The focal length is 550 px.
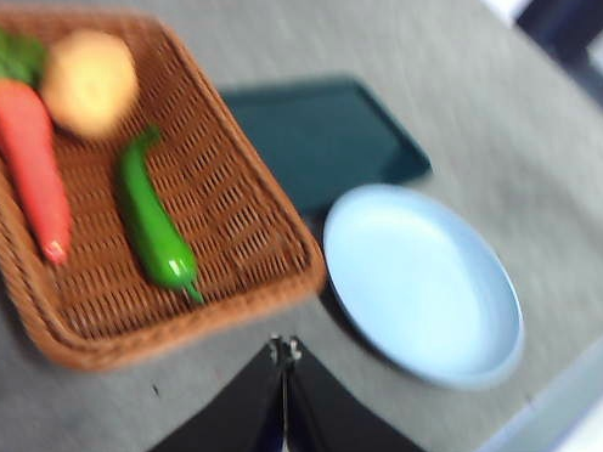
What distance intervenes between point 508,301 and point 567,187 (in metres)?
0.304

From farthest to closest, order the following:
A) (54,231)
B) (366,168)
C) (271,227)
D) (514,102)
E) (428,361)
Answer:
(514,102) → (366,168) → (428,361) → (271,227) → (54,231)

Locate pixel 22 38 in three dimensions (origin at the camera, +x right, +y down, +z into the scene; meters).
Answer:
(-0.191, -0.128, 0.378)

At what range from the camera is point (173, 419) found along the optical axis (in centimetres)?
33.8

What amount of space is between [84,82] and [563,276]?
52.1 centimetres

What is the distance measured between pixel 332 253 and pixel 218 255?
110 millimetres

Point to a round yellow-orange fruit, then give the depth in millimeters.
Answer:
(90,80), 390 millimeters

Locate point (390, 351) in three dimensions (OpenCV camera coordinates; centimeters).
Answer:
(7.0, 9.8, 43.0)

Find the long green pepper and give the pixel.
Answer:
(152,220)

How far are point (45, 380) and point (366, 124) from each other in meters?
0.429

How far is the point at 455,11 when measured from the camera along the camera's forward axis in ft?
3.130

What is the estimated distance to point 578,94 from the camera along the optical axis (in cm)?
96.3

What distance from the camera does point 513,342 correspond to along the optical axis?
1.577 ft

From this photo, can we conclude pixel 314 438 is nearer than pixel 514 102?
Yes

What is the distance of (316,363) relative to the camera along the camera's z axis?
114 millimetres

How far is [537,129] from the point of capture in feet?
2.665

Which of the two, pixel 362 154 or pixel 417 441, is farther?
pixel 362 154

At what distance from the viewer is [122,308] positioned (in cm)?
35.4

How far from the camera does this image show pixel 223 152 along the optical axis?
43.0 centimetres

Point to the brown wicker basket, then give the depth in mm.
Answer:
(253,212), 412 mm
